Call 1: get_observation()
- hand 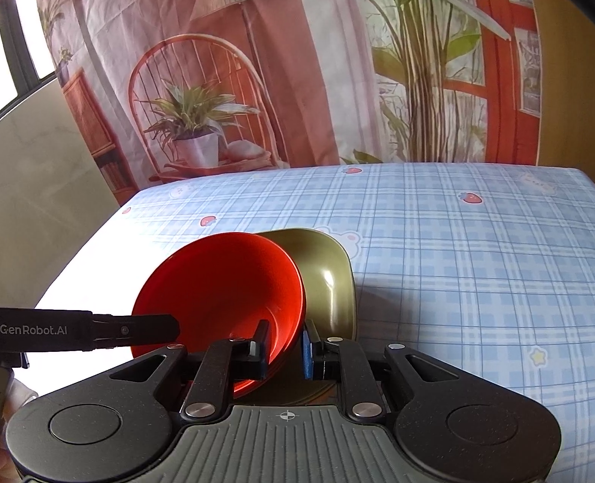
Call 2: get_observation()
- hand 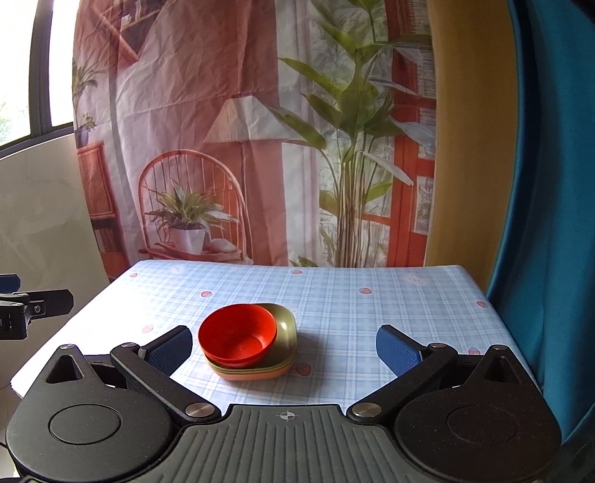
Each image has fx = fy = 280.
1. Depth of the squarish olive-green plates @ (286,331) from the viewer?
approximately 46.2 cm
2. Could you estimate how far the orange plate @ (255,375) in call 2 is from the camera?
approximately 38.3 cm
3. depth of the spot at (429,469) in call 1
approximately 3.4 cm
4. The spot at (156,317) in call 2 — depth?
approximately 54.9 cm
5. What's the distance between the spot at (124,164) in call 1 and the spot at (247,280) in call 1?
approximately 84.1 cm
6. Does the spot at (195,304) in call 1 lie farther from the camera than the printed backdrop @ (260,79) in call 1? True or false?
false
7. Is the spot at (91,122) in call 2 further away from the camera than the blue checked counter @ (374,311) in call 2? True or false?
true
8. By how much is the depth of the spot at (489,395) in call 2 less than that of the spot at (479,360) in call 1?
11.4 cm
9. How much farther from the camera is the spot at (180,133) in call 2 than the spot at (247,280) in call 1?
56.3 cm
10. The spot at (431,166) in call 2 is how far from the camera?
approximately 64.8 cm
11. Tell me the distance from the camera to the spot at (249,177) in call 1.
approximately 49.6 cm
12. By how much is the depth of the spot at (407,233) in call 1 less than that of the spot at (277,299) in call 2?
31.5 cm
